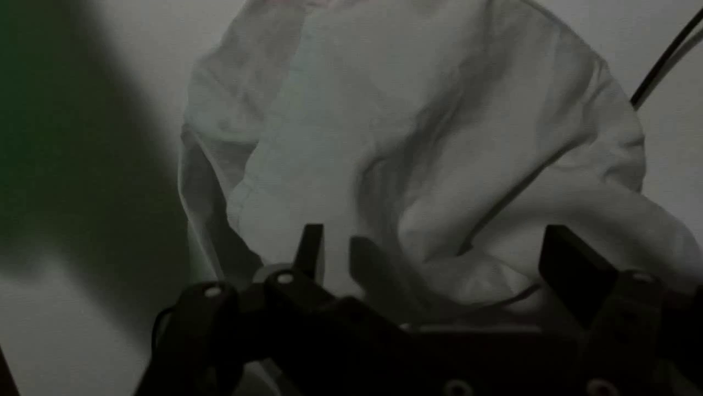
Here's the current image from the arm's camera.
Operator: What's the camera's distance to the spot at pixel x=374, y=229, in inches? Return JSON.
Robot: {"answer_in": 7.6}
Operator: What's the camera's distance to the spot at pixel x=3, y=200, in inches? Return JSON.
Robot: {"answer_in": 12.6}
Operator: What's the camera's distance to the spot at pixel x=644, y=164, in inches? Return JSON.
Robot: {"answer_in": 8.6}
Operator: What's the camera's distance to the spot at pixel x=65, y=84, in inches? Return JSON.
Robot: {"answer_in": 10.8}
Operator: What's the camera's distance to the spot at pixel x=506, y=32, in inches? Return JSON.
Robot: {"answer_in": 7.6}
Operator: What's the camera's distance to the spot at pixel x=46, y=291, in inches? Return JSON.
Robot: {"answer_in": 13.9}
